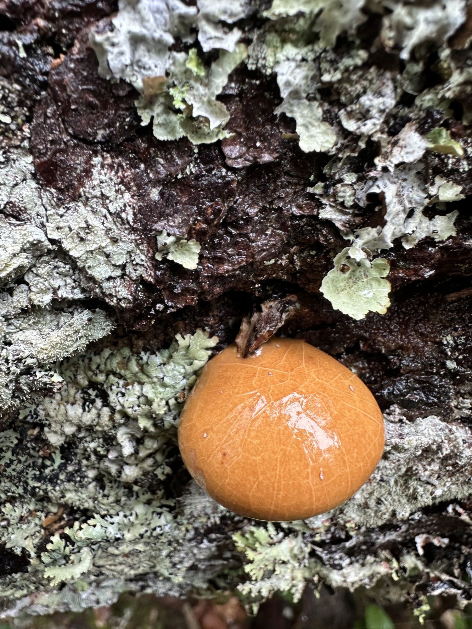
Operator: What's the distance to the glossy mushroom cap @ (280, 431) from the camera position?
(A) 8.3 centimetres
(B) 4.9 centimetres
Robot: A
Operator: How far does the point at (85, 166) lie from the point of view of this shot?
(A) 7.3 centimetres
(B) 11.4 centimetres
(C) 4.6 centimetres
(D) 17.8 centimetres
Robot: A
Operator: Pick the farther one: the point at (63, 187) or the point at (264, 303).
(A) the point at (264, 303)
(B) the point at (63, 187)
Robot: A
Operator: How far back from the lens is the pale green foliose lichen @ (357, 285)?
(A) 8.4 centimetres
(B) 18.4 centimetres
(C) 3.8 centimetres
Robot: A
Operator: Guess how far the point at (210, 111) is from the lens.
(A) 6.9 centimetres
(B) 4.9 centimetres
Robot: A
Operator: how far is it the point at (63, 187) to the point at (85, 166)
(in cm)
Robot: 0.5 centimetres
